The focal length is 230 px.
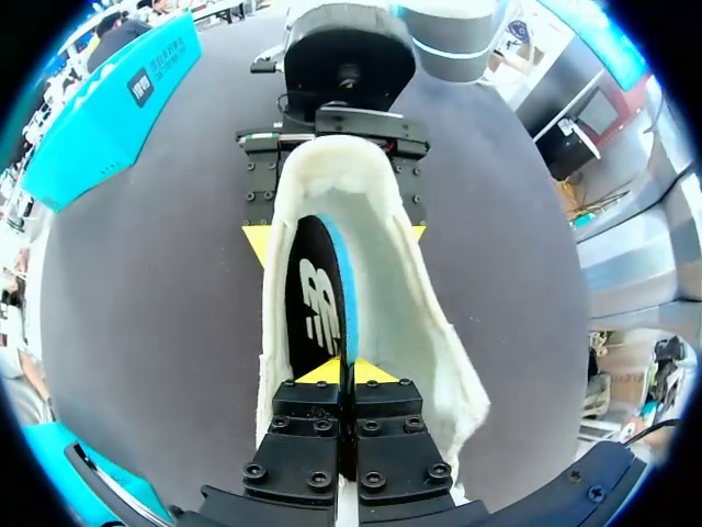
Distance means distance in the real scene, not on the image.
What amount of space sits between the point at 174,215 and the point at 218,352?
0.461 feet

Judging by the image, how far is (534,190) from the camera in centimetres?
24.3

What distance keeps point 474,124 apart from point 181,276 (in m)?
0.409

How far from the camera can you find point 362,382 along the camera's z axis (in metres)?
0.088

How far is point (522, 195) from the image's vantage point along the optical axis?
9.25 inches

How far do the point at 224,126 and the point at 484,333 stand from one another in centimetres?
36.1

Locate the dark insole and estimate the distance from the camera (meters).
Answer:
(316, 303), 0.117 meters

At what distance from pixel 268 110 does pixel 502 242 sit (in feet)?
1.022

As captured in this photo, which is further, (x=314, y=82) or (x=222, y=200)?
(x=222, y=200)

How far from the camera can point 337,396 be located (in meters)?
0.078

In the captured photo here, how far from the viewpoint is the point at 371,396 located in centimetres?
7.6

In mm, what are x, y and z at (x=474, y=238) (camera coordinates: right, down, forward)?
(126, -30, 208)

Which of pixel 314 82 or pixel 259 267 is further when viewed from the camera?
pixel 259 267

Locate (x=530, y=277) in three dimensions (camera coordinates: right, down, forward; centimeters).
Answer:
(21.0, 0.9, 20.8)

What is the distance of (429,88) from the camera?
26.6 centimetres

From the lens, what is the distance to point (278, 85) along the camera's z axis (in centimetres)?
23.5

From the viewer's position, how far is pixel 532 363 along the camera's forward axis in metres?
0.185

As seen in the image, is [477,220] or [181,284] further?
[477,220]
